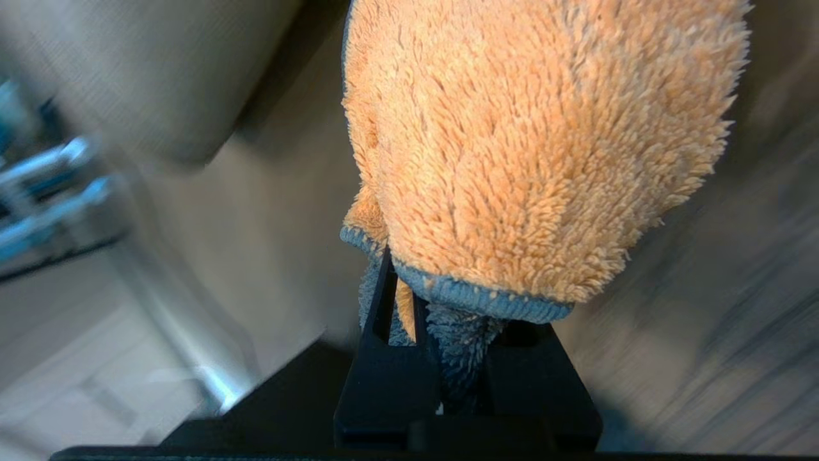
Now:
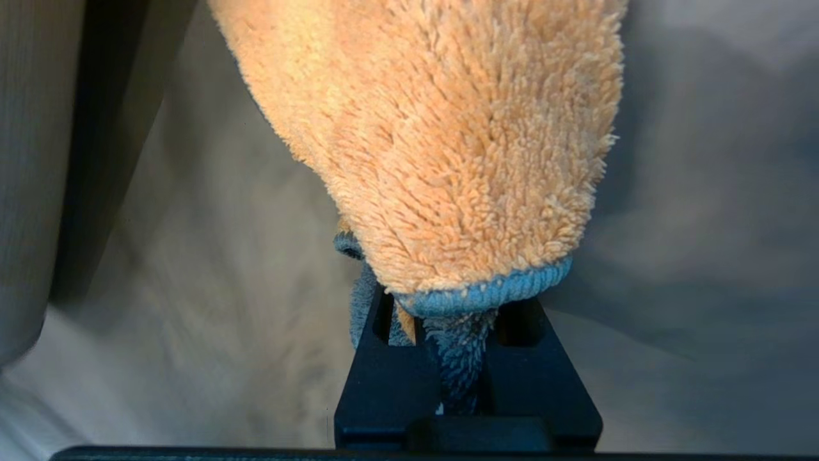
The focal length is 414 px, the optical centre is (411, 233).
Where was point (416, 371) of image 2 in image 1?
on the gripper
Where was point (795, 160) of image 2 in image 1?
out of view
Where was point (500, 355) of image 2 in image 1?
on the gripper
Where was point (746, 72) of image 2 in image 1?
out of view
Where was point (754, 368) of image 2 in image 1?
out of view
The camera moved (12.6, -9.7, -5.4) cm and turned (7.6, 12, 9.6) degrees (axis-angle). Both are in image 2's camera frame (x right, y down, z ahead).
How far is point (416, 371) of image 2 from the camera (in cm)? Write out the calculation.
Same point in image 1: it moves with the camera, so can't triangulate
Depth by eye ≈ 7.8 cm
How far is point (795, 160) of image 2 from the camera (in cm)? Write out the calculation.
Same point in image 1: out of view, so can't triangulate
Depth by eye ≈ 7.5 cm
